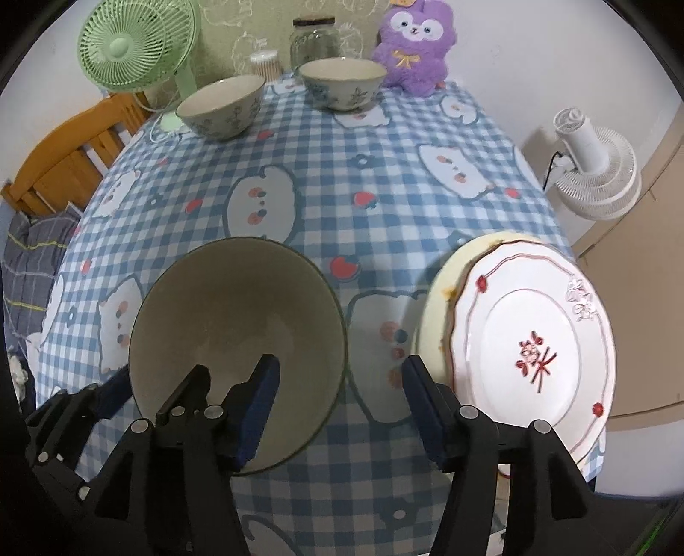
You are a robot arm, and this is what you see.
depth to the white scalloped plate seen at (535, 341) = 6.4in
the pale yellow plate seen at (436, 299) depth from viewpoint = 6.3in
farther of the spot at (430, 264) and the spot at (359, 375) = The spot at (430, 264)
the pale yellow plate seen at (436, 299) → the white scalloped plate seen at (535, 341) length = 3.8in
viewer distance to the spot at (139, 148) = 12.5in
